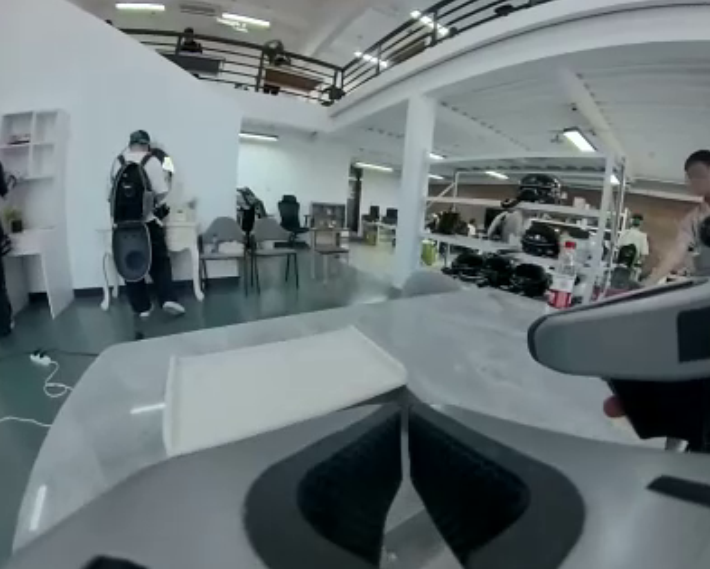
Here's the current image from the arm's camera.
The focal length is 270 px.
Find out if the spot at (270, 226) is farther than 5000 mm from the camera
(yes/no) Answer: no
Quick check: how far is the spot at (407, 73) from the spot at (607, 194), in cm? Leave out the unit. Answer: 255.4
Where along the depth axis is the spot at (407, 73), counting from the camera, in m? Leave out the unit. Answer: 2.626
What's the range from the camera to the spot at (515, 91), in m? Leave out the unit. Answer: 2.423
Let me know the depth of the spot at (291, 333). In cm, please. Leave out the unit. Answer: 57.2
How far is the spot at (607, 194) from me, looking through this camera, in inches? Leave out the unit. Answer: 50.6
